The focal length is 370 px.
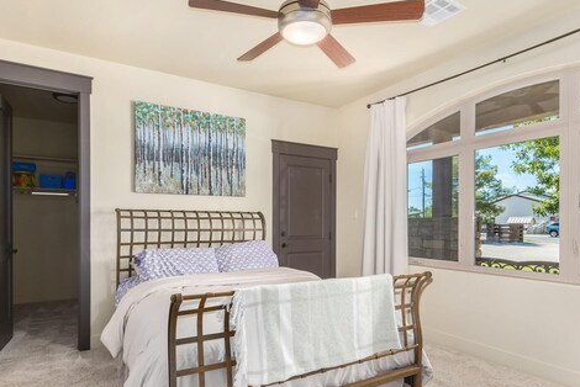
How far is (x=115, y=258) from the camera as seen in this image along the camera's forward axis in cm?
372

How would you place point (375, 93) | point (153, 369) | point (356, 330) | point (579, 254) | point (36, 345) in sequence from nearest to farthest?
1. point (153, 369)
2. point (356, 330)
3. point (579, 254)
4. point (36, 345)
5. point (375, 93)

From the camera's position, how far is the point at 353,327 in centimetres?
202

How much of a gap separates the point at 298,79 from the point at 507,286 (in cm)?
300

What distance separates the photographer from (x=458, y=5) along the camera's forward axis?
288cm

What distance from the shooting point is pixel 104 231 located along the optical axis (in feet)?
12.1

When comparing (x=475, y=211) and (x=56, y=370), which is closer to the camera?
(x=56, y=370)

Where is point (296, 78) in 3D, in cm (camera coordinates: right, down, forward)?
(8, -128, 427)

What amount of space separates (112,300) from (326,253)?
2770 mm

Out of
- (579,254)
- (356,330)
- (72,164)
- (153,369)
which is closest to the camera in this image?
(153,369)

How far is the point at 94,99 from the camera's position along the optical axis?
3760 mm

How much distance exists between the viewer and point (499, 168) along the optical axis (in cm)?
352

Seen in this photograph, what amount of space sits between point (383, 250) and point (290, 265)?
124cm

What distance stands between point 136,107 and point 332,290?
9.94 ft

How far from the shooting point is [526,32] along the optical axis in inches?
128

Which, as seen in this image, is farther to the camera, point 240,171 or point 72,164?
point 72,164

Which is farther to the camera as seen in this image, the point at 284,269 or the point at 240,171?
the point at 240,171

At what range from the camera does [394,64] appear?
3.94 metres

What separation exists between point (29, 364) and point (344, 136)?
4.38 m

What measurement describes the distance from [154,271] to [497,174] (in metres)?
3.26

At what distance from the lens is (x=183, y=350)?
1681mm

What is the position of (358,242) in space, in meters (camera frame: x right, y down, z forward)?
(0.92, 0.67, 4.93)

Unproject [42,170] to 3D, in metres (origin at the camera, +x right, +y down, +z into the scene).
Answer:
(-3.76, -0.33, 5.64)
